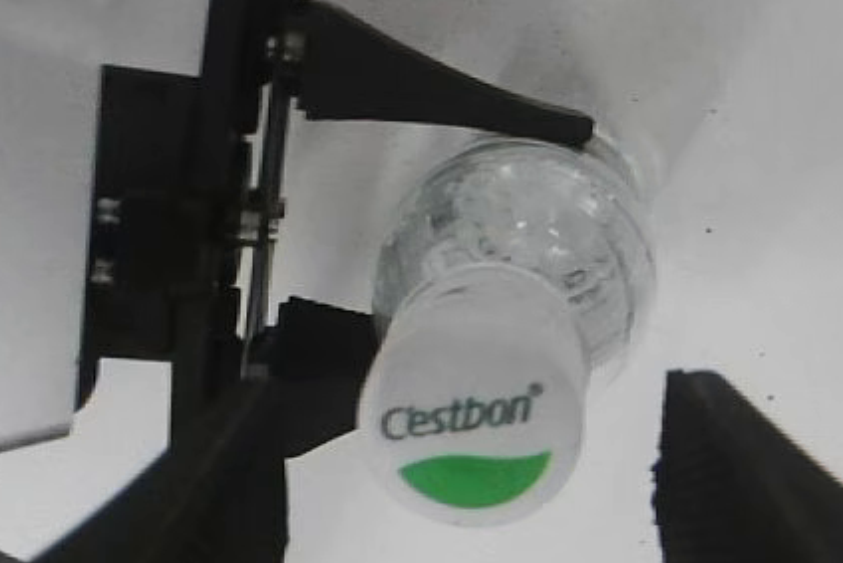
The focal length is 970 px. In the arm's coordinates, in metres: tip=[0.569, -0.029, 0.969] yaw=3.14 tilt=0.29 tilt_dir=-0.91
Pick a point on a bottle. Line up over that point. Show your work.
Bottle: at (515, 275)
Going straight down, the gripper lands at: (487, 417)
Offset right in the image: about 0.002 m
Offset up in the image: about 0.015 m
Image right, in the arm's axes = (cos(yaw), sin(yaw)) = (cos(3.14), sin(3.14)) = (-1.000, 0.002)
Image up, in the arm's axes = (-sin(yaw), cos(yaw)) = (-0.002, -1.000)
Move = offset right * image right + offset up * image up = 0.002 * (-1.000, 0.002) + 0.015 * (-0.002, -1.000) = (-0.002, -0.015) m
New position = tip + move = (0.569, -0.029) + (-0.002, -0.015) = (0.567, -0.044) m
Distance to move = sqrt((-0.002)^2 + (-0.015)^2) = 0.015 m
Lined up before moving (within 0.02 m)? 0.015 < 0.02, so yes
